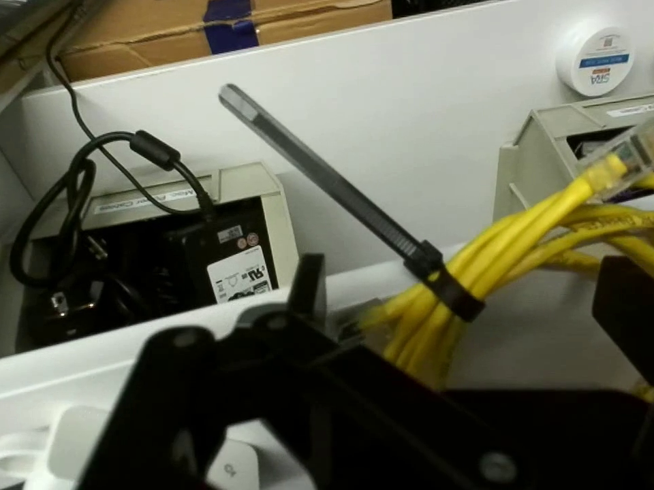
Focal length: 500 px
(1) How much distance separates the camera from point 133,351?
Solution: About 165 mm.
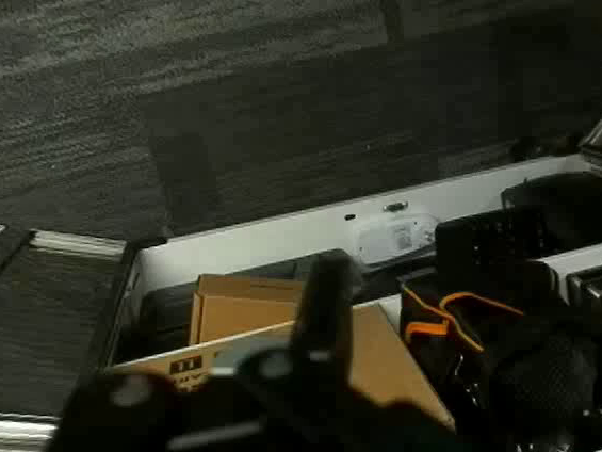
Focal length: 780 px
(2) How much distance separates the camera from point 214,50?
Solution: About 1374 mm.
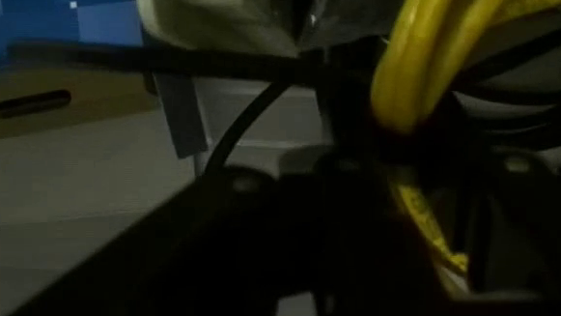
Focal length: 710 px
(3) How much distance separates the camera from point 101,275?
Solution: About 96 mm.
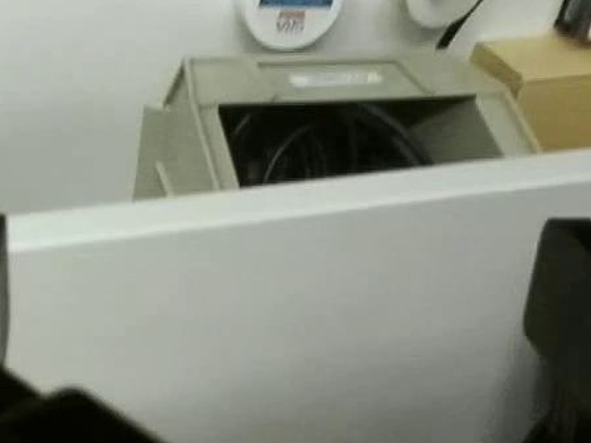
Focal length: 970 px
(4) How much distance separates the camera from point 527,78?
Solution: About 664 mm.
